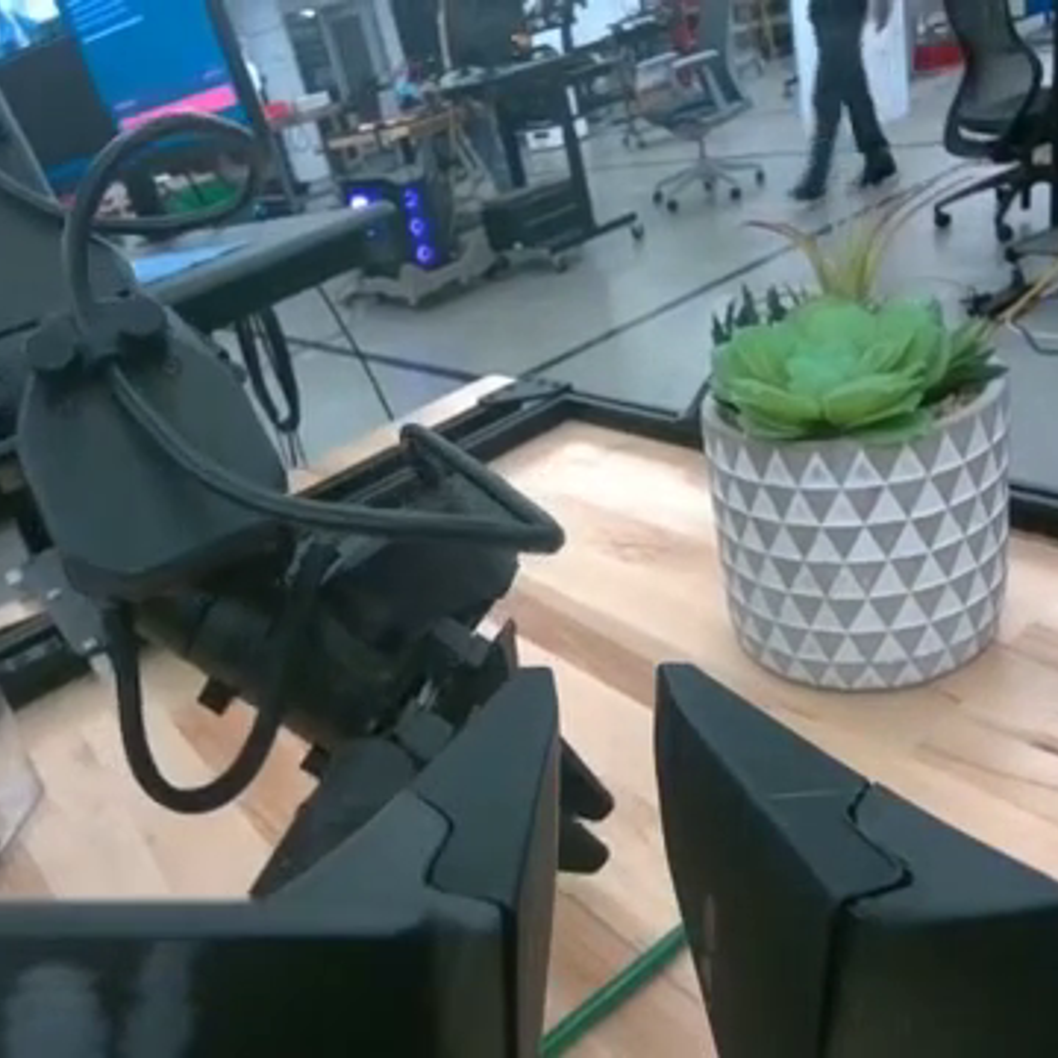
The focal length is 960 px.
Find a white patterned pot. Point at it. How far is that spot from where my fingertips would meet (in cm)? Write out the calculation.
Where the fingertips would meet: pixel (608, 694), depth ≈ 10.9 cm
White patterned pot: pixel (859, 527), depth ≈ 39.5 cm
Ahead = object depth - fingertip depth = 39.5 - 10.9 = 28.6 cm
Right of the fingertips ≈ 13.2 cm
Down from the fingertips ≈ -2.0 cm
Straight-line distance = sqrt(ahead^2 + right^2 + down^2) = sqrt(28.6^2 + 13.2^2 + (-2.0)^2) = 31.6 cm
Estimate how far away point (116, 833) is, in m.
0.477
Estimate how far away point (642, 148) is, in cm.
561.6
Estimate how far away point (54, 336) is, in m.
0.249
